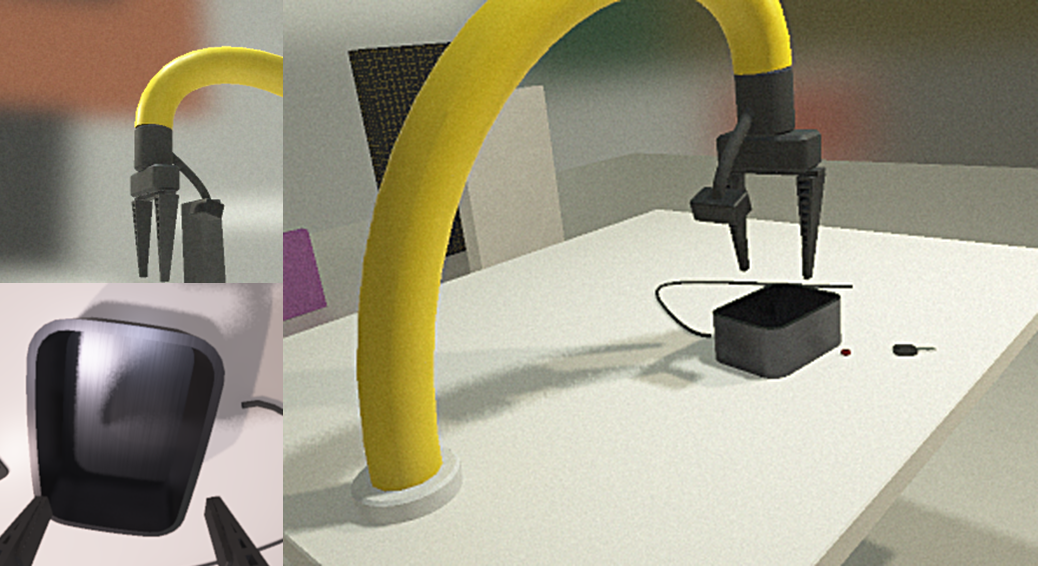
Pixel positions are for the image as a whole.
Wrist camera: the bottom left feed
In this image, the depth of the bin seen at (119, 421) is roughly 0.185m.
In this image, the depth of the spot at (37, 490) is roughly 0.148m.
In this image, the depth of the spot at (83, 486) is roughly 0.196m.
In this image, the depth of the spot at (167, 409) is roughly 0.181m.
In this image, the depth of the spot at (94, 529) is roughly 0.161m.
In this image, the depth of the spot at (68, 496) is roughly 0.180m.
